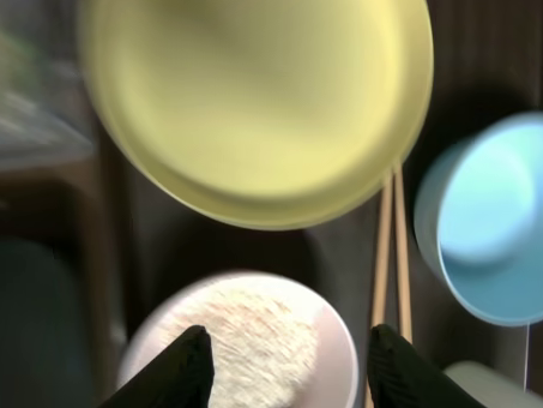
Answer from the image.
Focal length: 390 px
Depth to point (23,207), please. A rough figure will do. Spell it out.
twenty-one centimetres
How far does point (203,24) lie from the point of view of this shot? A rough figure will do. Spell it out.
twenty-two centimetres
What's the depth to point (380,342)? A rough figure will do. Spell it out.
eight centimetres
Out of point (475,207) and point (47,275), which is closer in?
point (47,275)
From where this photo was taken, how far away is point (489,211)? A rough figure will do. Spell it out.
twenty-six centimetres
Let me check the distance from point (142,154) to point (489,211). A rough figure will do. Spell it out.
twenty-three centimetres
If you stretched a string from point (47,275) straight to point (380,342), how long would it be? A rough figure will do. Spell it out.
twenty centimetres
Point (142,154) — depth? A rough figure will do. Spell it out.
twenty-one centimetres
